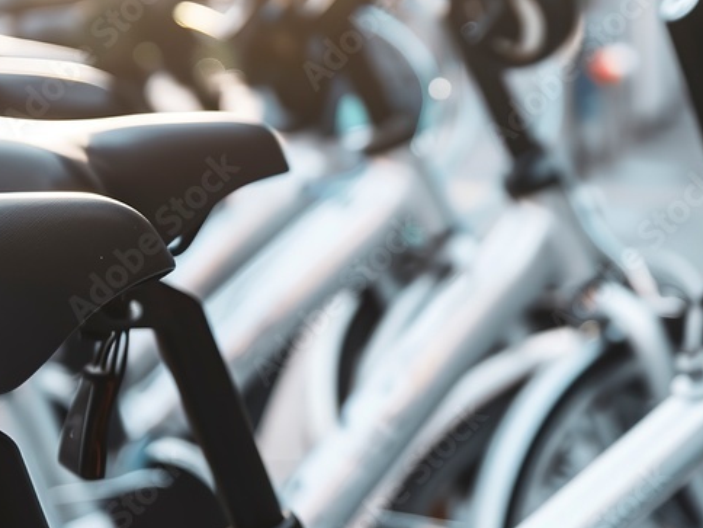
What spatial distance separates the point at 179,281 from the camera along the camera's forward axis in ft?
8.67

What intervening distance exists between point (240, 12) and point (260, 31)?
14 cm

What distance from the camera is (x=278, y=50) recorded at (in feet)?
8.15

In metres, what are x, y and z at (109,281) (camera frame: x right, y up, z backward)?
(-0.17, -0.01, -0.96)

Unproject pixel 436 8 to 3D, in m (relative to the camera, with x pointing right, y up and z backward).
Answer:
(0.15, 0.45, -2.38)

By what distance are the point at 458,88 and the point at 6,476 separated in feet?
5.48

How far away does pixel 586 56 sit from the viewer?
23.6 ft

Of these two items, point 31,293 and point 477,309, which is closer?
point 31,293

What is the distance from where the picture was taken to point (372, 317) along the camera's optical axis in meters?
2.67

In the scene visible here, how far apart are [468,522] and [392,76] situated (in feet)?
2.80

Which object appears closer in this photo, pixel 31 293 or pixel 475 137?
pixel 31 293

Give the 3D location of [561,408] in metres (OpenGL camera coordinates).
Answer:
(0.32, -0.22, -2.08)

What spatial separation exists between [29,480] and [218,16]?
2199mm

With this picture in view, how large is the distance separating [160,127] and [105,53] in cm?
163

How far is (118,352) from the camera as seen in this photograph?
120cm

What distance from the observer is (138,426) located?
7.87 feet

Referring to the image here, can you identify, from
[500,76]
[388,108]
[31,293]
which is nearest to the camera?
[31,293]

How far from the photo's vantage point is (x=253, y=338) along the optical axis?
2.43m

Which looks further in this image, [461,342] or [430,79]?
[430,79]

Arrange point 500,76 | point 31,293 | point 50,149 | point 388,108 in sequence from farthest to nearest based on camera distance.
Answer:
point 388,108, point 500,76, point 50,149, point 31,293

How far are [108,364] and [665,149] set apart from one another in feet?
30.1

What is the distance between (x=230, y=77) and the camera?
2.96m

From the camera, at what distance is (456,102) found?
2.60 meters
